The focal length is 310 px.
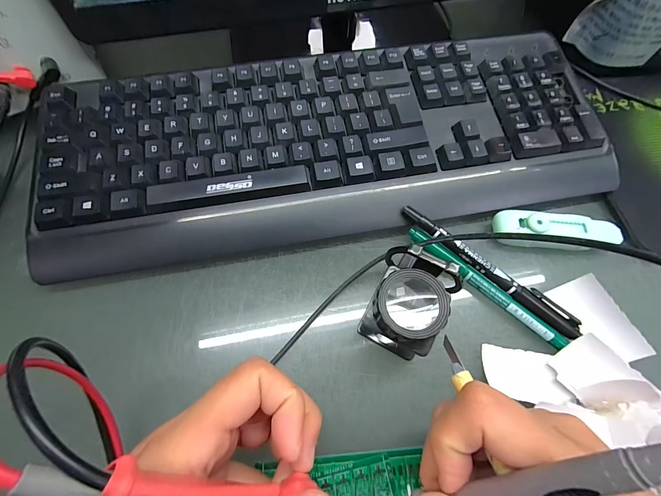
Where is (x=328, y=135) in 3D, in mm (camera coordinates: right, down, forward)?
(-1, -85, 232)

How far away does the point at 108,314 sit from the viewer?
208mm

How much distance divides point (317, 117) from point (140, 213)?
146mm

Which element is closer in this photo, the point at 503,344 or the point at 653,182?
the point at 503,344

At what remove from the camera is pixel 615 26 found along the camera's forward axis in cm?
27.6

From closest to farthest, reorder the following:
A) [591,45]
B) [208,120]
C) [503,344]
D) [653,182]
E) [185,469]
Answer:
[185,469]
[503,344]
[208,120]
[653,182]
[591,45]

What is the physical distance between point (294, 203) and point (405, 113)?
0.374 feet

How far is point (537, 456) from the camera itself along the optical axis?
0.340 feet

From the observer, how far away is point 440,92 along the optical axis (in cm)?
24.9

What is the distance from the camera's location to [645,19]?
262 mm

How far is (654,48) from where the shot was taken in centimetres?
28.2

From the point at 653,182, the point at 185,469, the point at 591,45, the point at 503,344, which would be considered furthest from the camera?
the point at 591,45

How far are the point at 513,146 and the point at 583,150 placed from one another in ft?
0.187

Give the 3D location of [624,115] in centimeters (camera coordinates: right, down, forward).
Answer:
(28.1, -12.6, 29.2)

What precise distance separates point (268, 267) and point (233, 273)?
1.00 inches

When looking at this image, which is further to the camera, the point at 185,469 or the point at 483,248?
the point at 483,248

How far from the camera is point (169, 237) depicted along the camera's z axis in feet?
0.712

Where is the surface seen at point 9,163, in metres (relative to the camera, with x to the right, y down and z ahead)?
(-0.269, -0.071, 0.257)

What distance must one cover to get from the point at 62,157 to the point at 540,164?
0.359m

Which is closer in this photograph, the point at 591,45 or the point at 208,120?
the point at 208,120

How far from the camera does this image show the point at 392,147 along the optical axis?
0.231m

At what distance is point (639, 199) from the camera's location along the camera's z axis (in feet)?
0.816

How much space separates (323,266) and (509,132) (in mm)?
182
